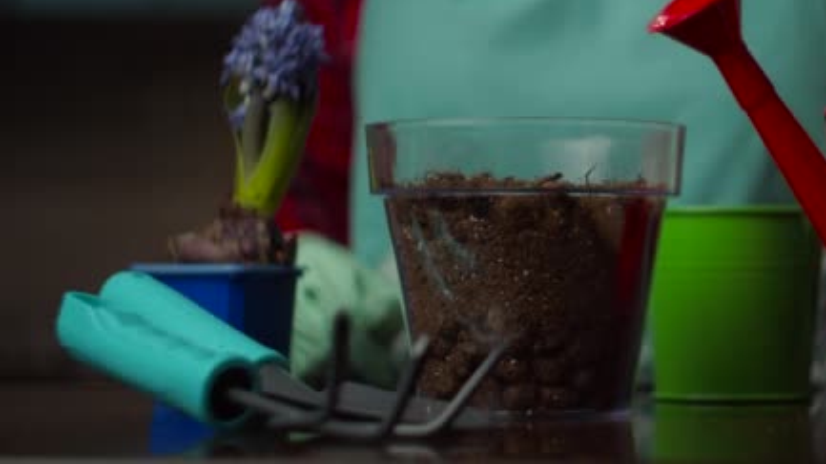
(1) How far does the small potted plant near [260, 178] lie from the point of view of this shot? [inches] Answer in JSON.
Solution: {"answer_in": 49.4}
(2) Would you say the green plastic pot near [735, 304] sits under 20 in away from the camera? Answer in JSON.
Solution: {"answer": false}
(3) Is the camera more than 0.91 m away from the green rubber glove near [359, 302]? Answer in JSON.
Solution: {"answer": true}
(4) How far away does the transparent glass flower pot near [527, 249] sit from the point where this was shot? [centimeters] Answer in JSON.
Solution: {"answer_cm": 110.7}
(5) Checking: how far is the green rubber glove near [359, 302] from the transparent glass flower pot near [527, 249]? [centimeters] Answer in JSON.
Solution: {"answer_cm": 25.1}
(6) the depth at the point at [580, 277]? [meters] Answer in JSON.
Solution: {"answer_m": 1.114}
